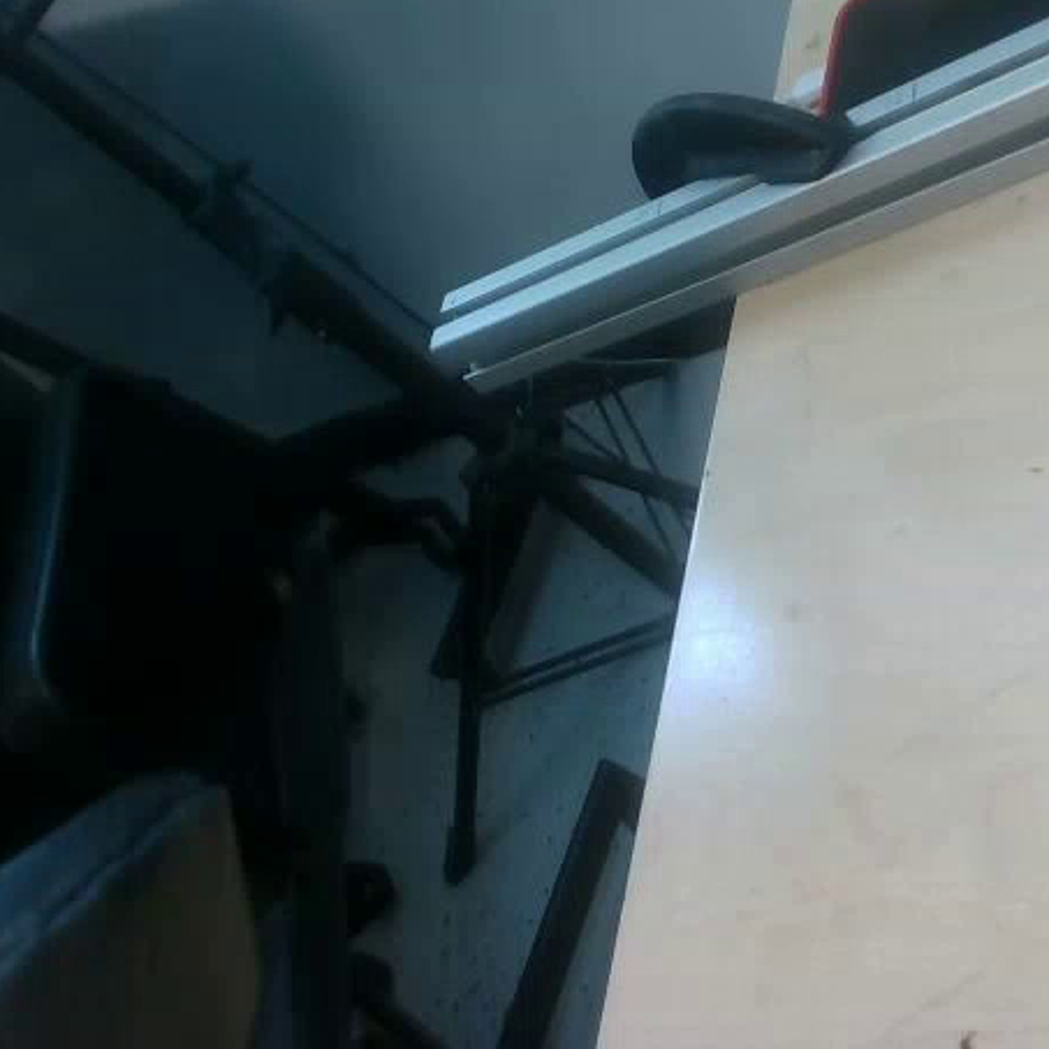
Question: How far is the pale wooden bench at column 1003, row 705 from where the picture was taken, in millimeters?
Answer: It's 328 mm away.

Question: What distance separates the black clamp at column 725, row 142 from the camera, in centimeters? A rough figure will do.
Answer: Its depth is about 45 cm.

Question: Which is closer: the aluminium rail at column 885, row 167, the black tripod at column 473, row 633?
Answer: The aluminium rail is closer.

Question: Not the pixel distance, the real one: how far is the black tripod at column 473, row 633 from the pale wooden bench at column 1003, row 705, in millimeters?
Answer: ~1426 mm

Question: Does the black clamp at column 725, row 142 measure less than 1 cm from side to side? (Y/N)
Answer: N.

